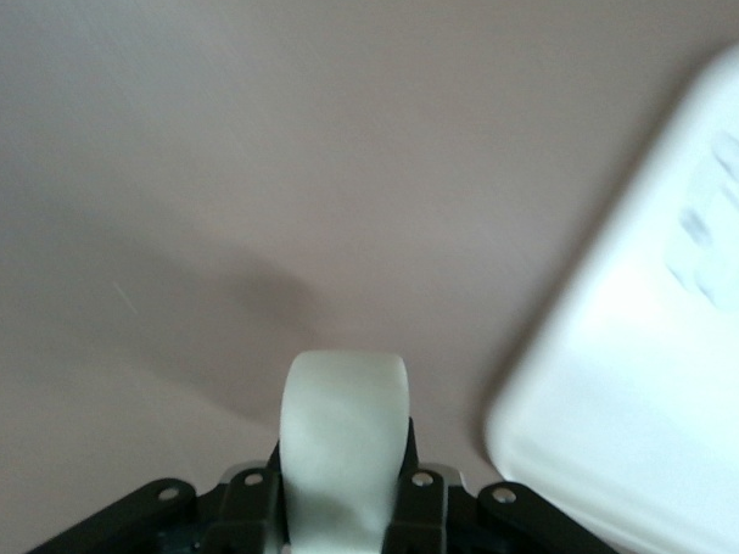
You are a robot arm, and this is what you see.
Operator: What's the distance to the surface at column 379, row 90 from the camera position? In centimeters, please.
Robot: 18.8 cm
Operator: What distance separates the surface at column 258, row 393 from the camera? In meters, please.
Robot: 0.207 m
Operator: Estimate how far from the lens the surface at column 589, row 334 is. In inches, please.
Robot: 8.4 in
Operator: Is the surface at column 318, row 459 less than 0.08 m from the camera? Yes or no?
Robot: no
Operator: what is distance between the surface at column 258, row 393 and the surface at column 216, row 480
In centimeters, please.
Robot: 4.6 cm
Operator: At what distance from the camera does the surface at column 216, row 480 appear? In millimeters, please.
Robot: 213 mm
